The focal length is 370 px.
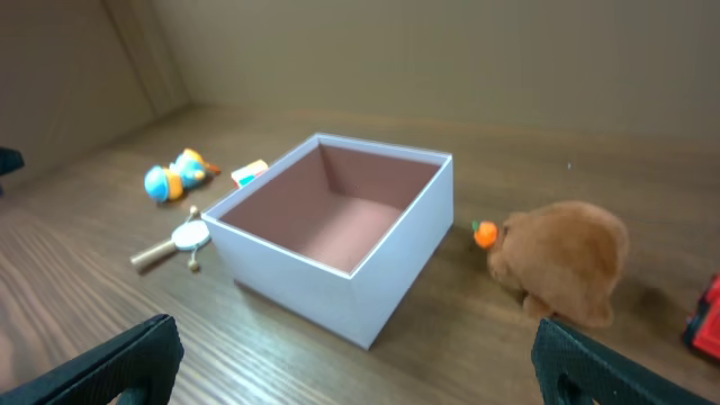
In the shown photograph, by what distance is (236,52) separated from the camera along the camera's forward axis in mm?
859

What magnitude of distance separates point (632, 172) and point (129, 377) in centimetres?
55.8

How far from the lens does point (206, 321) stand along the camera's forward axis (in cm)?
36.9

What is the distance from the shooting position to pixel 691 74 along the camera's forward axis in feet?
1.499

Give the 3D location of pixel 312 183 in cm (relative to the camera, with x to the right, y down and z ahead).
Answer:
(-5.9, -2.3, 48.1)

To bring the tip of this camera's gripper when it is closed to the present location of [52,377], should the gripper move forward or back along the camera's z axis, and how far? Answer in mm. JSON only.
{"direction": "back", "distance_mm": 33}

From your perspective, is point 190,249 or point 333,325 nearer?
point 333,325

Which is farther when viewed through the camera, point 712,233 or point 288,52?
point 288,52

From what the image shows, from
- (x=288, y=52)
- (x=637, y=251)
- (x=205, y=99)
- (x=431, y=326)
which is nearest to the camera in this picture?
(x=431, y=326)

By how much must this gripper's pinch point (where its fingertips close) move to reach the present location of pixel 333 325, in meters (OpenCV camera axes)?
(-0.021, 0.076, 0.231)

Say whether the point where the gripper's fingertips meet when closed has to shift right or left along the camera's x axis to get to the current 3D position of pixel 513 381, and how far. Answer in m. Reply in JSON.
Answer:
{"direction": "right", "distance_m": 0.119}

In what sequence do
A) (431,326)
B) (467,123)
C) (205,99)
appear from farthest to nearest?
(205,99) → (467,123) → (431,326)

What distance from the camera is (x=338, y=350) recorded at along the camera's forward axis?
0.320 metres

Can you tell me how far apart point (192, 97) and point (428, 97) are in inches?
28.63

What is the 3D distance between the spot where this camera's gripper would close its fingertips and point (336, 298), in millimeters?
202

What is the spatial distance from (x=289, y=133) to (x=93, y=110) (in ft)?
1.692

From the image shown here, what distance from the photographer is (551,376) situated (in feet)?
0.284

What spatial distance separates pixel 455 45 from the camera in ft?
1.940

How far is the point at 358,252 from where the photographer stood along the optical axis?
1.360 feet

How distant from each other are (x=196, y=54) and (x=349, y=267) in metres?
0.813

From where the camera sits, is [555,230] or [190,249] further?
[190,249]

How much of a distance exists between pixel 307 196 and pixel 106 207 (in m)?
0.372

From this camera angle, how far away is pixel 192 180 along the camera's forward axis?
1.976 feet

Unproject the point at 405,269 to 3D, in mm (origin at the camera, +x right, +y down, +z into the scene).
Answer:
(46, 64, 343)

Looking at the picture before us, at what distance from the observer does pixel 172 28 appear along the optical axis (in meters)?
0.931

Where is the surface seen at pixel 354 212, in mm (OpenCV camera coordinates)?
(-2, 14, 478)

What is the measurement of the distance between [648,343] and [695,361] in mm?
27
